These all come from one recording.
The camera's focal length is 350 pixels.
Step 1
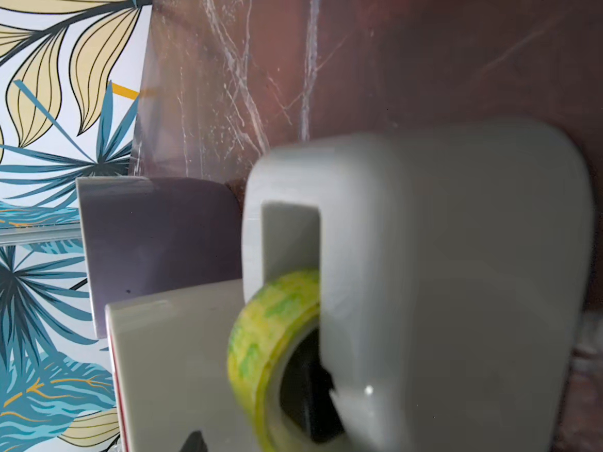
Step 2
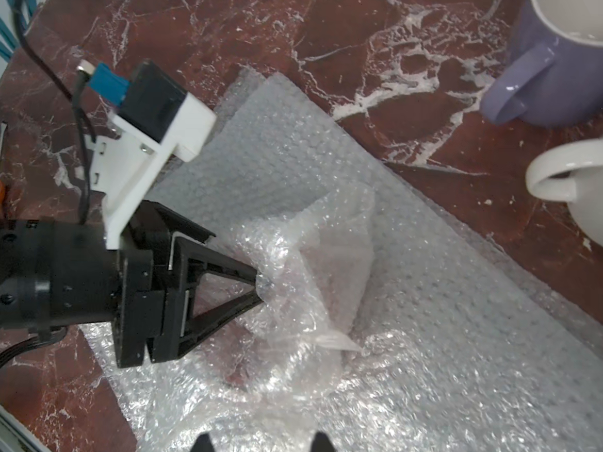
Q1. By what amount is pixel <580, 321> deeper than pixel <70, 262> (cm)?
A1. 8.6 centimeters

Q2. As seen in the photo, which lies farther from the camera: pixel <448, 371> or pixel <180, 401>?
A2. pixel <448, 371>

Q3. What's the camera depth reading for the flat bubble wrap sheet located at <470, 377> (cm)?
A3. 25.5 centimeters

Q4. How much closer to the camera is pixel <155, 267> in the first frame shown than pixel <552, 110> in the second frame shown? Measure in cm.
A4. 10.4 centimeters

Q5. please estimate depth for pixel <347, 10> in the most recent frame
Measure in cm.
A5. 38.1 centimeters

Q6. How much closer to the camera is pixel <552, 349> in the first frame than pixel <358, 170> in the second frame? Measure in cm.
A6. 24.2 centimeters

